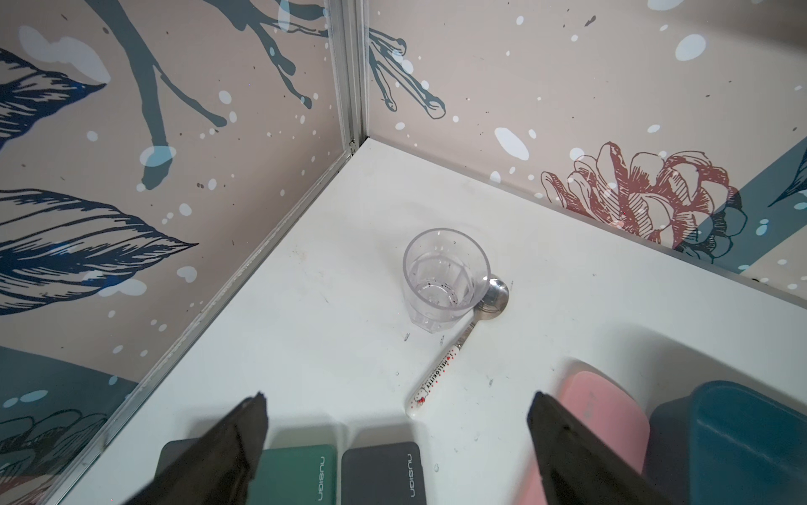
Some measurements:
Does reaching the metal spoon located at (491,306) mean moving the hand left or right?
The metal spoon located at (491,306)? right.
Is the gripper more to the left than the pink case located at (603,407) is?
yes
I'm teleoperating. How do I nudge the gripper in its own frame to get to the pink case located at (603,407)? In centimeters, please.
You'd move 20.0 cm right, 16.7 cm down and 11.7 cm forward.
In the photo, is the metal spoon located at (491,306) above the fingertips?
Yes.
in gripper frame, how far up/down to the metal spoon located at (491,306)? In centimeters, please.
Shift 11.6 cm down.
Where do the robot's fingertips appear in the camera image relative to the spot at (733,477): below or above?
In the camera image, the robot's fingertips are above the spot at (733,477).
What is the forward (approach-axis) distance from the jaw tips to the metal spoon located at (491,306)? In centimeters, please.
Something like 19.9 cm.
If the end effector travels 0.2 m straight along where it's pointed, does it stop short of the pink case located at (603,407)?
no
